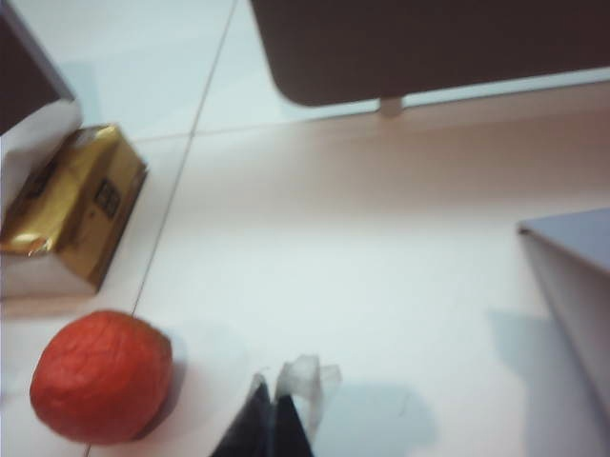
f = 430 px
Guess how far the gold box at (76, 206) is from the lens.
Roughly 32.3 cm.
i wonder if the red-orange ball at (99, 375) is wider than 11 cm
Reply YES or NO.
NO
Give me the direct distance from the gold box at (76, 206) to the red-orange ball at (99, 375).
Just about 15.3 cm.
